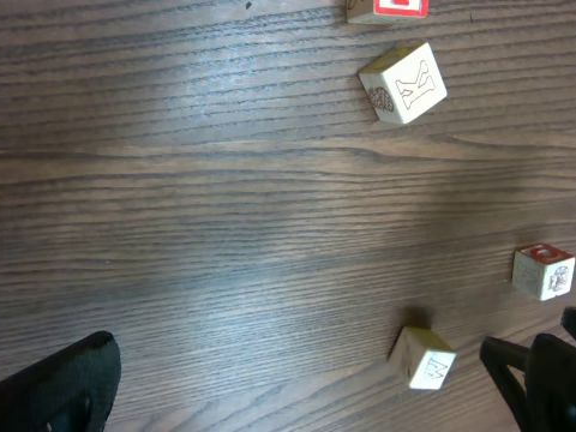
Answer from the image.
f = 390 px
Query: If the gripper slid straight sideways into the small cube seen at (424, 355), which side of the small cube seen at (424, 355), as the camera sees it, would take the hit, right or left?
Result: left
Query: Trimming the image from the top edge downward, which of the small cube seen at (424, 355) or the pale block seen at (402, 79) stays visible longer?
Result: the small cube
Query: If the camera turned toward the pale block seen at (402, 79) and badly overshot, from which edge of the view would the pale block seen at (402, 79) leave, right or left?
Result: left
